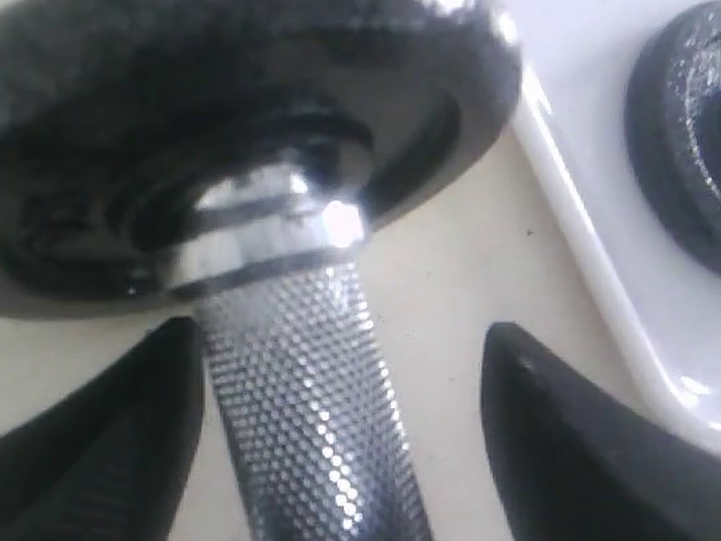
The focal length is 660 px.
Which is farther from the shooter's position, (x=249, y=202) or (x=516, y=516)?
(x=516, y=516)

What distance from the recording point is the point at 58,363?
135 mm

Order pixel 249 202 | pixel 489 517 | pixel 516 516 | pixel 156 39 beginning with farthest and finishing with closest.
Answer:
pixel 489 517
pixel 516 516
pixel 249 202
pixel 156 39

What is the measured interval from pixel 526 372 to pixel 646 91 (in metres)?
0.11

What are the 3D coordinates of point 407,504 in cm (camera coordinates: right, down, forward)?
(0.6, 3.1, 9.2)

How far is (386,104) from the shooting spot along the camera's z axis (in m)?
0.08

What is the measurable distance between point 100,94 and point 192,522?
0.10 meters

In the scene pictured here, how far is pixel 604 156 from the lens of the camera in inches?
7.07

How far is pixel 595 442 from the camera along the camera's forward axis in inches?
3.31

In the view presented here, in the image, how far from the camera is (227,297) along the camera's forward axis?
0.09m

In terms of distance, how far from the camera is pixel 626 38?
0.625 feet

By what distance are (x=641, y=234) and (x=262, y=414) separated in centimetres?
13.0

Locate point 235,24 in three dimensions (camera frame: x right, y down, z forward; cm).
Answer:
(-1.2, -2.3, 6.0)

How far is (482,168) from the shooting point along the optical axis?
171 mm

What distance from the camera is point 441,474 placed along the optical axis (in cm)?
15.4

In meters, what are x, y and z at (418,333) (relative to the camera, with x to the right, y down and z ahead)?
(0.014, 0.015, 0.158)

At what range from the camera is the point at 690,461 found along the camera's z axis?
0.261ft

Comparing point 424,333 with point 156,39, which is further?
point 424,333

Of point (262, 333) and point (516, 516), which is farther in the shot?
point (516, 516)

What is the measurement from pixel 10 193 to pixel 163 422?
4.8cm

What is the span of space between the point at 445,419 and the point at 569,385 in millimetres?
62

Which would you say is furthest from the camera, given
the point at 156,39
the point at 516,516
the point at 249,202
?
the point at 516,516

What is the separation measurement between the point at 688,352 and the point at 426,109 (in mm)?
128
